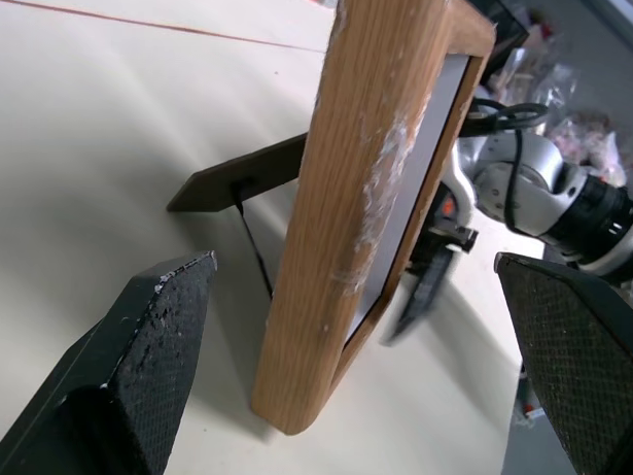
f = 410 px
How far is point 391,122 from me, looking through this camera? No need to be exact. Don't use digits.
nine centimetres
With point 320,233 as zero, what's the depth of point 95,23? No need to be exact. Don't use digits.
fifteen centimetres
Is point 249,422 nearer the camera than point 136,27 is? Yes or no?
yes
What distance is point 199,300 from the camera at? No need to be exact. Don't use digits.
nine centimetres
